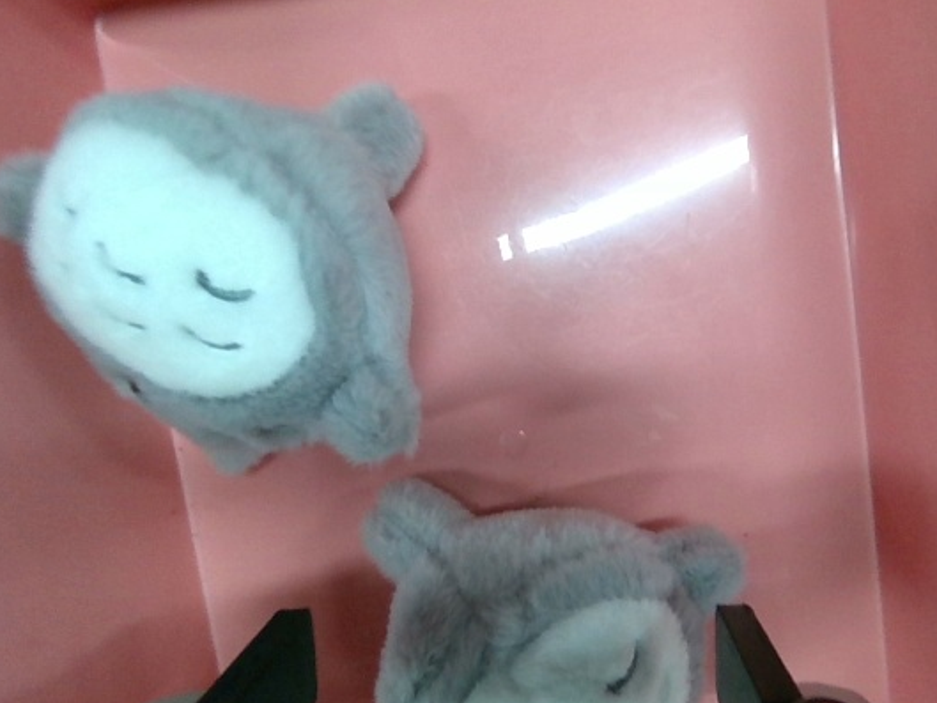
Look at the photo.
Q1. Distance from the end of the fingers to the pink bin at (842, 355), please. [metres] Round it.
A1. 0.13 metres.

